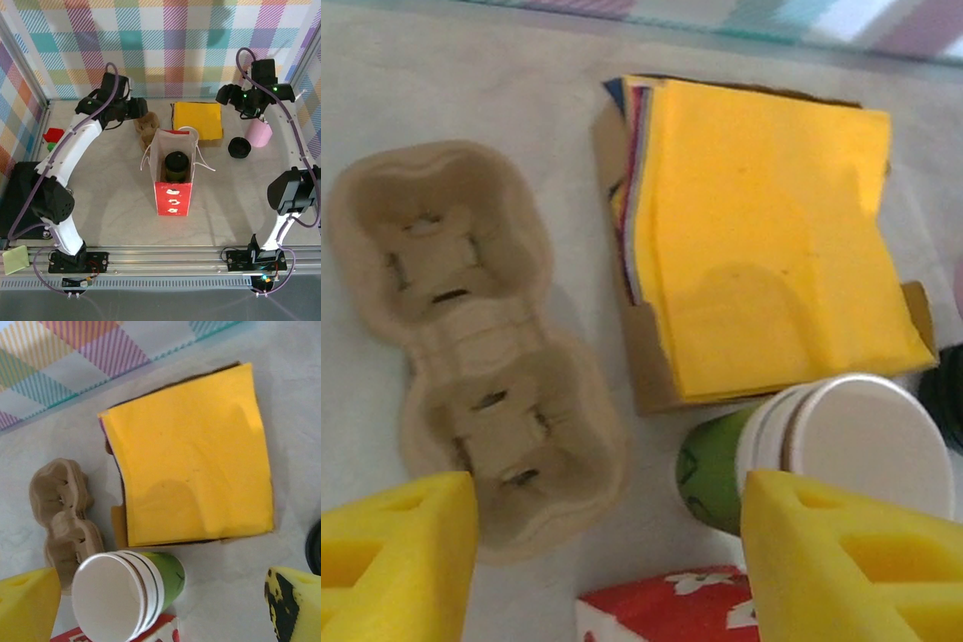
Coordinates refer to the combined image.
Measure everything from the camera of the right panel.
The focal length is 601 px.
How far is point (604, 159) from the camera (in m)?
0.404
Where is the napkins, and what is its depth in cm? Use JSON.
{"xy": [758, 239], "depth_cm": 40.4}
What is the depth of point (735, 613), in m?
0.252
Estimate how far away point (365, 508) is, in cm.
7.7
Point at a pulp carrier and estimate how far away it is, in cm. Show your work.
Position in the image: (466, 353)
Opposite edges: (411, 148), (549, 549)
Size in the image = sqrt((549 - 411)^2 + (549 - 148)^2) = 424 px
True size: about 21.1 cm
Depth = focal length * true size / size in the image = 601 * 21.1 / 424 = 29.9 cm
